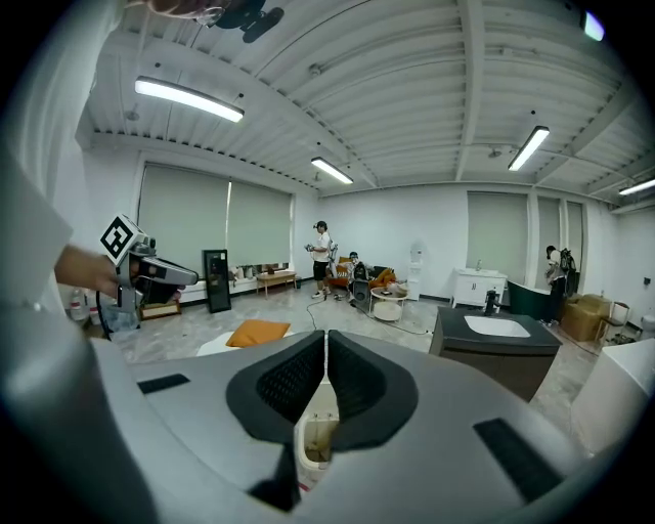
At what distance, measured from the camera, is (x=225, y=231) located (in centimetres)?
298.9

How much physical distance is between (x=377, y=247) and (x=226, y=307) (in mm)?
3564

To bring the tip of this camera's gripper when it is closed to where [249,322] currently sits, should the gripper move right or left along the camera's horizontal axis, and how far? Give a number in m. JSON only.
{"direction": "left", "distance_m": 0.818}

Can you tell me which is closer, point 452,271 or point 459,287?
point 459,287

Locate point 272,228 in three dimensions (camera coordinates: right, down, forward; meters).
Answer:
(-1.468, -0.744, 3.897)

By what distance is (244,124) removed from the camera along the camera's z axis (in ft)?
5.48

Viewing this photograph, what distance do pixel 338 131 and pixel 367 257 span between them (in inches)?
115.81

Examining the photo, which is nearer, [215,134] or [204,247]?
[215,134]

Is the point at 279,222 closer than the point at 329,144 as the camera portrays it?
No

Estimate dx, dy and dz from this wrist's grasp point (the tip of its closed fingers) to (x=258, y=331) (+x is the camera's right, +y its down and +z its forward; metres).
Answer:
(-0.666, 0.656, 1.223)

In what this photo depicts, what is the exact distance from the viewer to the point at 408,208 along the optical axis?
11.064ft

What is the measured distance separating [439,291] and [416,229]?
4.935 ft

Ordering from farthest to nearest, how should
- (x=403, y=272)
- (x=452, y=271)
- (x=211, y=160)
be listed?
(x=403, y=272), (x=452, y=271), (x=211, y=160)

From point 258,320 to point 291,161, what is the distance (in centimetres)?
308.9

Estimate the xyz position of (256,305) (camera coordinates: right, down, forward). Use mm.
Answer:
(-1373, 919, 2717)

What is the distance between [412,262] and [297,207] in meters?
3.33

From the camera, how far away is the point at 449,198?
281.1cm

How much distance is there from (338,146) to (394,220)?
2.20 metres

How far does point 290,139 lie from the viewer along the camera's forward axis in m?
2.18

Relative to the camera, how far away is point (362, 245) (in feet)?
13.43

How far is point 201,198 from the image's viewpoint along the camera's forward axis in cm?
249.3

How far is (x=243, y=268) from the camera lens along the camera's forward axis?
125.79 inches

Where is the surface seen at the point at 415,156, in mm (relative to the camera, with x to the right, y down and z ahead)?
(1583, -1858, 2343)

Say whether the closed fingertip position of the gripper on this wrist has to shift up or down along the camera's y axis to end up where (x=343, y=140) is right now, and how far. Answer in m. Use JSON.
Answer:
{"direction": "up", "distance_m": 1.934}

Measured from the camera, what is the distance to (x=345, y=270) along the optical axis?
4.14 meters

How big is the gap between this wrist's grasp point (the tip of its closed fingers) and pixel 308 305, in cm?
294.7

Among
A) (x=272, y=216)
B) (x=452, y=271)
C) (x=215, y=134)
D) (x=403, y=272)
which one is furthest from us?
(x=272, y=216)
